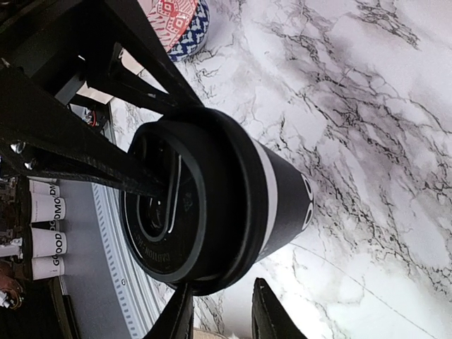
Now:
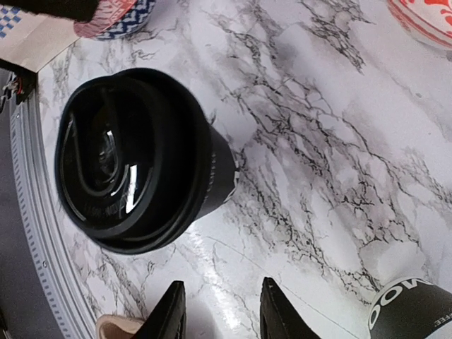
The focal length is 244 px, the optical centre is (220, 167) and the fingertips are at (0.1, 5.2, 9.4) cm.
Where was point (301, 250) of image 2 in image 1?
[385, 248]
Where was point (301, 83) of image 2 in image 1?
[362, 71]
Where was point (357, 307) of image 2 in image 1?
[447, 310]
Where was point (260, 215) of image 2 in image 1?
[339, 213]
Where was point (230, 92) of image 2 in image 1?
[295, 93]
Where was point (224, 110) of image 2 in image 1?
[292, 111]
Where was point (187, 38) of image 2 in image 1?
[246, 50]
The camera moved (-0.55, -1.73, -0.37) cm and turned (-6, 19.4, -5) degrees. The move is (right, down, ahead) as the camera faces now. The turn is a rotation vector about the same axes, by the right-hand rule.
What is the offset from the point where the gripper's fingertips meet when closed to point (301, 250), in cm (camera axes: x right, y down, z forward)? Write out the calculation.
Same point in image 1: (385, 248)
Lens distortion: too large to triangulate
Depth by eye ≈ 17.8 cm
Right of the camera ≈ 6.4 cm
Down from the camera ≈ 6.5 cm
From the fingertips = (right, down, depth) - fingertips = (6.4, 6.5, 17.8) - (0.1, 5.2, 9.4) = (6.3, 1.3, 8.4) cm
Is that point where the fingertips would close? no
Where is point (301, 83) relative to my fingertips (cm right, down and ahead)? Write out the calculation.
Same point in image 1: (362, 71)
Lens distortion: too large to triangulate
Depth by eye ≈ 18.7 cm
Right of the camera ≈ 6.8 cm
Down from the camera ≈ -7.0 cm
From the fingertips = (right, down, depth) - fingertips = (6.8, -7.0, 18.7) - (0.1, 5.2, 9.4) = (6.7, -12.2, 9.3) cm
Is that point where the fingertips would close? no
